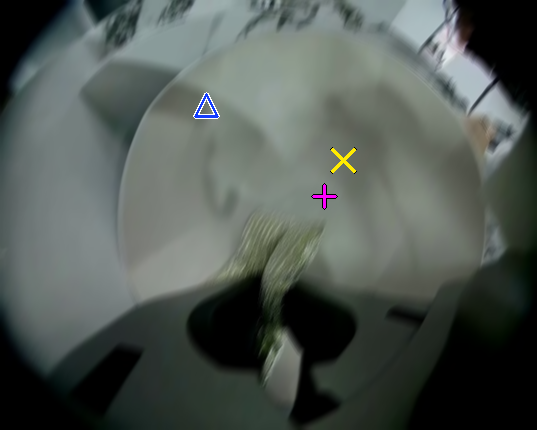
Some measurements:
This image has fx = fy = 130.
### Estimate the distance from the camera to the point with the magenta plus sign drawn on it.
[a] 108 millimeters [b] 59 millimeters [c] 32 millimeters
a

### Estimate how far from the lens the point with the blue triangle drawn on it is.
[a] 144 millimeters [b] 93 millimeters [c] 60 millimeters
b

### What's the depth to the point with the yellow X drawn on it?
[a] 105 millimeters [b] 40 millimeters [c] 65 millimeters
a

